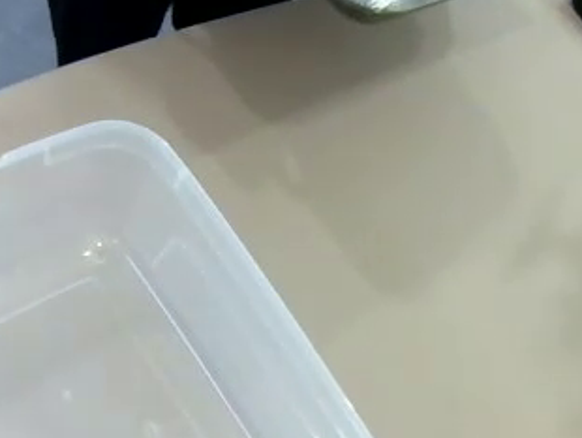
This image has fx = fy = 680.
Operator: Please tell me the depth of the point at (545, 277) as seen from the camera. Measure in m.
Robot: 0.58 metres.
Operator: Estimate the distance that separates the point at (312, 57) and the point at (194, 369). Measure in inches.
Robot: 12 inches.
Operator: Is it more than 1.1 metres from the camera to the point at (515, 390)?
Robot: No.
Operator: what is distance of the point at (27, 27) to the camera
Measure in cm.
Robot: 166 centimetres.
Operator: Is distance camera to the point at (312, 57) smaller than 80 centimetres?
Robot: Yes.
